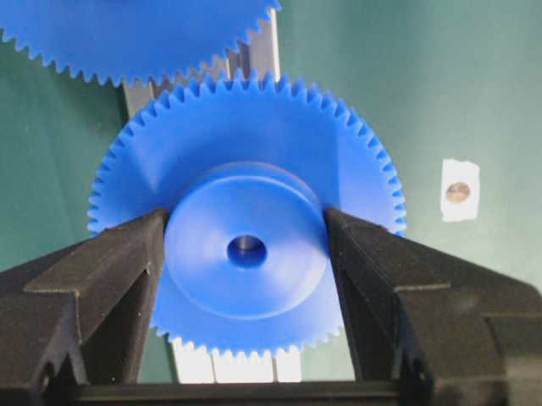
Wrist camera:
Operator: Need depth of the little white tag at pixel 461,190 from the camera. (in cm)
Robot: The estimated depth of the little white tag at pixel 461,190 from the camera is 26.0 centimeters.
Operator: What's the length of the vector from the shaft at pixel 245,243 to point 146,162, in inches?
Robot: The actual distance between the shaft at pixel 245,243 and point 146,162 is close to 1.6 inches.
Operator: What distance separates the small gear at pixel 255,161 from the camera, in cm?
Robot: Seen from the camera, the small gear at pixel 255,161 lies at a depth of 16.5 centimeters.
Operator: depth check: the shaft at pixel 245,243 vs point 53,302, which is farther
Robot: Of the shaft at pixel 245,243 and point 53,302, the more distant from the viewpoint is the shaft at pixel 245,243.
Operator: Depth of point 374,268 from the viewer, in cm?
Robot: Point 374,268 lies at roughly 11.7 centimeters from the camera.
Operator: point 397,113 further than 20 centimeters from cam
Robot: Yes.
